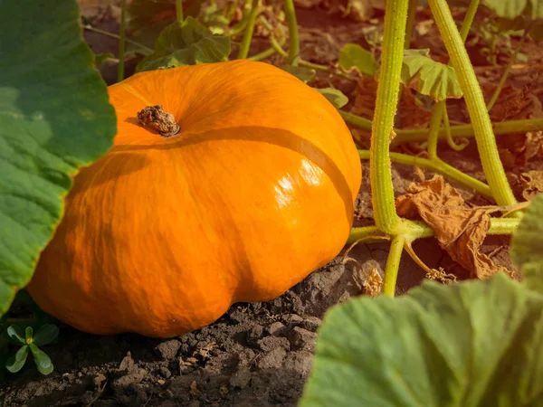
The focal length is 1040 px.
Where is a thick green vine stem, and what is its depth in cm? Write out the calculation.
Pixel: (430, 232)
Endpoints: (348, 236), (519, 222)
Apparent size = sqrt((519 - 348)^2 + (236 - 222)^2) = 172 px
Actual size ≈ 15.7 cm
Distance from the camera = focal length * actual size / apparent size = 1040 * 15.7 / 172 = 94.9 cm
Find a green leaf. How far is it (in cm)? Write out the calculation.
Pixel: (186, 47)
Endpoints: (138, 64), (229, 38)
Apparent size = sqrt((229 - 138)^2 + (64 - 38)^2) = 95 px
Actual size ≈ 9.5 cm
Distance from the camera = focal length * actual size / apparent size = 1040 * 9.5 / 95 = 104.0 cm
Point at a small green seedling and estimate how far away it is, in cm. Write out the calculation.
Pixel: (33, 346)
Endpoints: (10, 371), (52, 324)
Apparent size = sqrt((52 - 10)^2 + (371 - 324)^2) = 63 px
Actual size ≈ 5.3 cm
Distance from the camera = focal length * actual size / apparent size = 1040 * 5.3 / 63 = 87.5 cm
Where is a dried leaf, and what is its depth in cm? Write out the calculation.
Pixel: (452, 223)
Endpoints: (413, 184), (508, 273)
Apparent size = sqrt((508 - 413)^2 + (273 - 184)^2) = 130 px
Actual size ≈ 11.9 cm
Distance from the camera = focal length * actual size / apparent size = 1040 * 11.9 / 130 = 95.2 cm
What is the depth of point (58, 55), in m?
0.77
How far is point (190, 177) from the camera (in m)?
0.84
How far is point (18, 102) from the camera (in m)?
0.76
